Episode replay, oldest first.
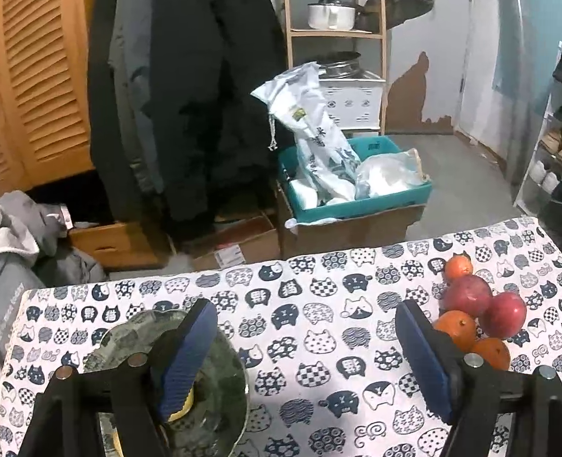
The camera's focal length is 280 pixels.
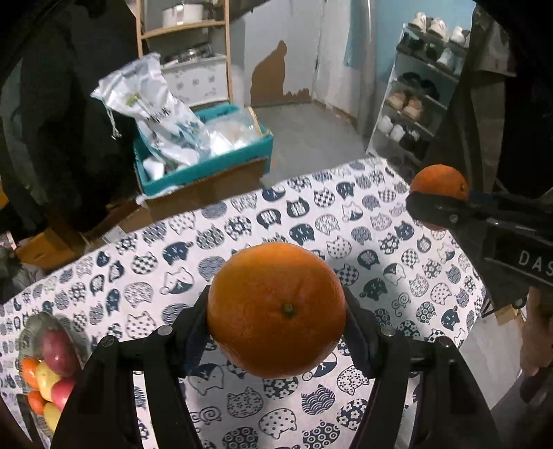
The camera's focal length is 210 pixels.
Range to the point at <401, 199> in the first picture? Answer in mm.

620 mm

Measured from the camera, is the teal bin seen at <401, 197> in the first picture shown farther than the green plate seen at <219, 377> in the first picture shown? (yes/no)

yes

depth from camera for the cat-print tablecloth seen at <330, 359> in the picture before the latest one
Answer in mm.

321 mm

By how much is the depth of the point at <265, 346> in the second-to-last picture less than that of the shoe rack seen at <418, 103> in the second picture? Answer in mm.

362 mm

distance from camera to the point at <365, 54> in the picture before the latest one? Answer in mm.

944 mm

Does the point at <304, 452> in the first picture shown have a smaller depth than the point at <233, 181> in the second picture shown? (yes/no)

yes

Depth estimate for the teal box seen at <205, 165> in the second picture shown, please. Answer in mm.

446 mm

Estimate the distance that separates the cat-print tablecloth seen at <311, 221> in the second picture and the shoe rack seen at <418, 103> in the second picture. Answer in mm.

961 mm

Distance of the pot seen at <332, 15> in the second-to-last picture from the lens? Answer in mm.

635 mm

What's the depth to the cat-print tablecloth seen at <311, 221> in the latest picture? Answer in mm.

343 mm

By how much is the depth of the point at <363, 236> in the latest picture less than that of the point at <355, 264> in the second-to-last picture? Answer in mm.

94 mm

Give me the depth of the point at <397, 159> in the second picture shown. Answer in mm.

1013 mm

